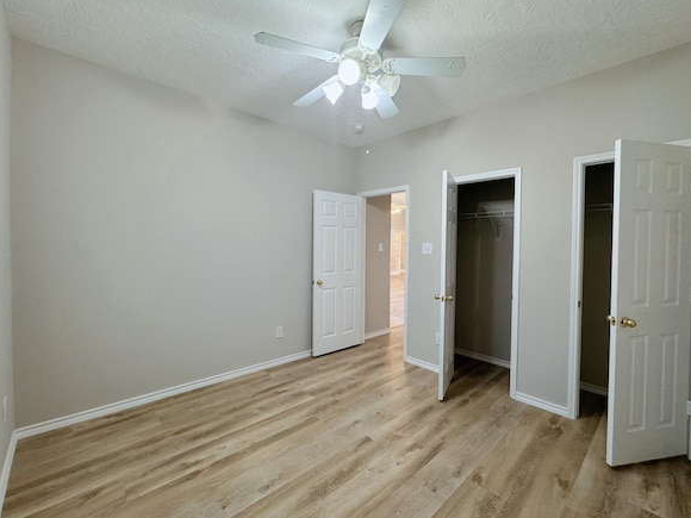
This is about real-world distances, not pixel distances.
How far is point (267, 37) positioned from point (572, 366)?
3118mm

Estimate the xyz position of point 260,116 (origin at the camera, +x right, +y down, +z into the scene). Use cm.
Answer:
(-91, -153, 329)

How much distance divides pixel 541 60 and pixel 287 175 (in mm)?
2572

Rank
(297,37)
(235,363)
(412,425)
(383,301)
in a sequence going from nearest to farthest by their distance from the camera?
1. (297,37)
2. (412,425)
3. (235,363)
4. (383,301)

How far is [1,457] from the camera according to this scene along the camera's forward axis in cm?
181

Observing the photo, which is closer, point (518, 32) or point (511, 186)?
point (518, 32)

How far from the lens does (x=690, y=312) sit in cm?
195

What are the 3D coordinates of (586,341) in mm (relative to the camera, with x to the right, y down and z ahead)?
(2400, 812, 3017)

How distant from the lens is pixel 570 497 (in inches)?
67.6

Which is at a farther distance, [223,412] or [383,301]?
[383,301]

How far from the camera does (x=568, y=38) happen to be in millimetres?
1900

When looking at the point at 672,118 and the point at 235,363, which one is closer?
the point at 672,118

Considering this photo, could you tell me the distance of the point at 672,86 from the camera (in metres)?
1.98

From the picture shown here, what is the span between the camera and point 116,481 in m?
1.88

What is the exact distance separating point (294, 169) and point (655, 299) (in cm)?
337

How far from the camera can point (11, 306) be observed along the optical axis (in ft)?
6.98

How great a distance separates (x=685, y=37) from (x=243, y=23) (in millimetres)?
2796

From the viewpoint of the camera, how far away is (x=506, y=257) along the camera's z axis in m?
3.58

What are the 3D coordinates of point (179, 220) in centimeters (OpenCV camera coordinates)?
(-151, -35, 285)

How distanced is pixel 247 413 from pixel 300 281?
1.56 m

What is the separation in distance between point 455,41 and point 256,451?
3022 millimetres

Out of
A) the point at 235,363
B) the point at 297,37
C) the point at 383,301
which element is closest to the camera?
the point at 297,37

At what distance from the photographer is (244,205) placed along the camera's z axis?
3.26 m
